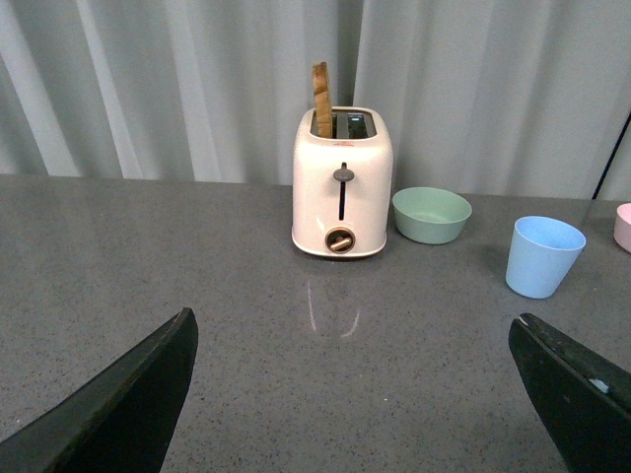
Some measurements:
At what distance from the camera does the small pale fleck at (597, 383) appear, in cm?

approximately 7.3 centimeters

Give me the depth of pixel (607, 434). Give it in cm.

approximately 7.1 centimeters

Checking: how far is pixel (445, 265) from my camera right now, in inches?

approximately 21.8 inches

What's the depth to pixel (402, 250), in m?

approximately 0.583 meters

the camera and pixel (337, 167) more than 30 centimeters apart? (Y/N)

Y

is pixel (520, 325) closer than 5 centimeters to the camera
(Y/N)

N

